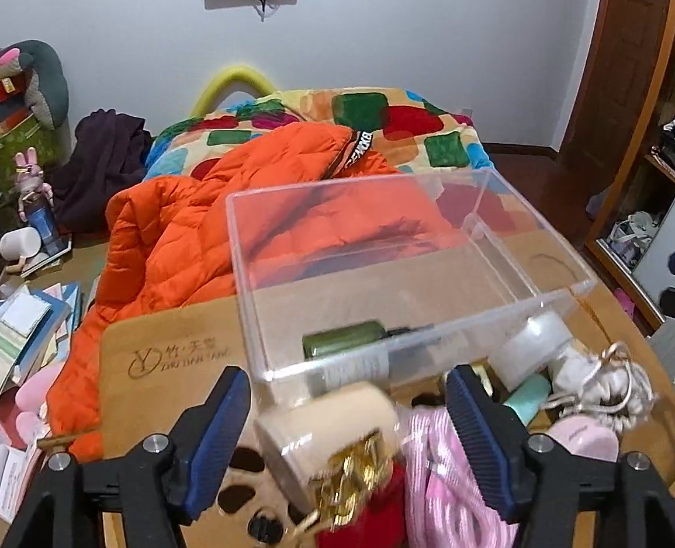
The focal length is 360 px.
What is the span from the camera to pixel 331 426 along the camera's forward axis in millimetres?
166

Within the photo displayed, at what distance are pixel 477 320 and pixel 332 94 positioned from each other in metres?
0.95

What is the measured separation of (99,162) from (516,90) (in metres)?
2.26

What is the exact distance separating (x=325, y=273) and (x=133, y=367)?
0.18 meters

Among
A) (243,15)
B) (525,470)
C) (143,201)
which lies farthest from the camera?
(243,15)

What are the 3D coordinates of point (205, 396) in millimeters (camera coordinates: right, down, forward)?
(-94, 86, 231)

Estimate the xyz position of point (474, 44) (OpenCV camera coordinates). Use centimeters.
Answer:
(75.5, -129.1, 160.6)

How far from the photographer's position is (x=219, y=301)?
29.1cm

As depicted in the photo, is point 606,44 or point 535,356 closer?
point 535,356

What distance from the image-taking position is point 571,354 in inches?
9.01

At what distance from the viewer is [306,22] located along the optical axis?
1.38 m

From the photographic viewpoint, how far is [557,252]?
263 millimetres

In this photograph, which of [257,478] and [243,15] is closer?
[257,478]

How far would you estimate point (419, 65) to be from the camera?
1.67 meters

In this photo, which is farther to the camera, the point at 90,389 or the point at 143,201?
the point at 143,201

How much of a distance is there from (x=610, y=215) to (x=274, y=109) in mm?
1475

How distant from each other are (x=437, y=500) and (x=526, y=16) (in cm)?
235.3

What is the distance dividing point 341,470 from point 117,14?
1.84 meters

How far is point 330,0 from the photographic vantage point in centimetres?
131.8

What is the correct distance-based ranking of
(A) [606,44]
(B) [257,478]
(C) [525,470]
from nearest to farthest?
(C) [525,470] → (B) [257,478] → (A) [606,44]

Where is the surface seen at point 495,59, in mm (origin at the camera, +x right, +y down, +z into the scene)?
(914, -1272, 1691)

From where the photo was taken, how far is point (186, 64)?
1358mm

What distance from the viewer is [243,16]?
4.193ft
